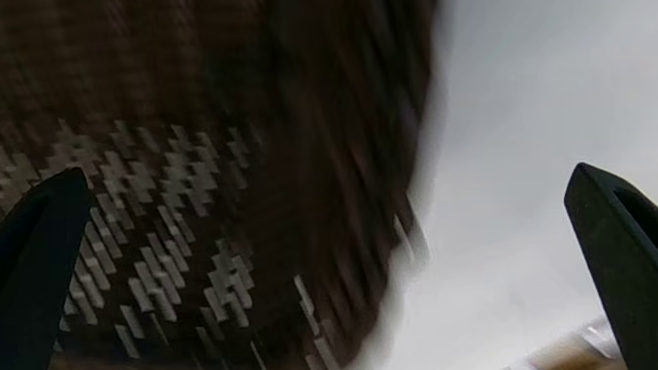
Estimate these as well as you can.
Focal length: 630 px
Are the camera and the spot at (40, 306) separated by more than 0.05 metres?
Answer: yes
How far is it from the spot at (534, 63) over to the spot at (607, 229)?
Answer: 0.154 metres
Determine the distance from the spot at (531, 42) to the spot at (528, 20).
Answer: 0.008 metres
